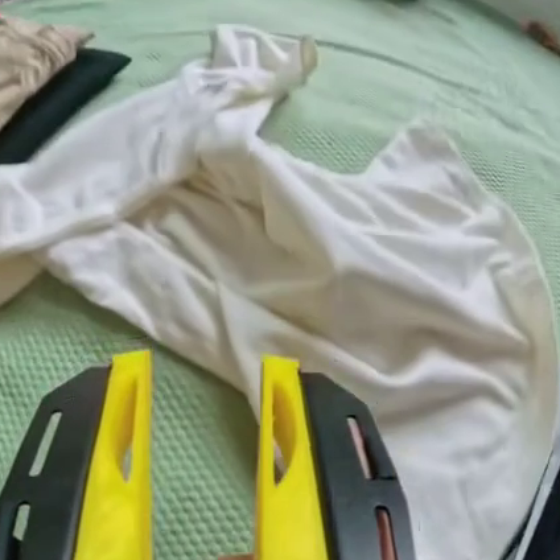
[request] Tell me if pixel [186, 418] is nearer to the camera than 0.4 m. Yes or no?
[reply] Yes.
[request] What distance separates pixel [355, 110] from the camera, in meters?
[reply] 0.455 m.
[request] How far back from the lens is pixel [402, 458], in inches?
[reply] 9.5 in.
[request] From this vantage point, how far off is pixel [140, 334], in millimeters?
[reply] 259 mm.
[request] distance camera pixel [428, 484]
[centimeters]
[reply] 23.2 cm.
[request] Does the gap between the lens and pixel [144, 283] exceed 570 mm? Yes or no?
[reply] No.
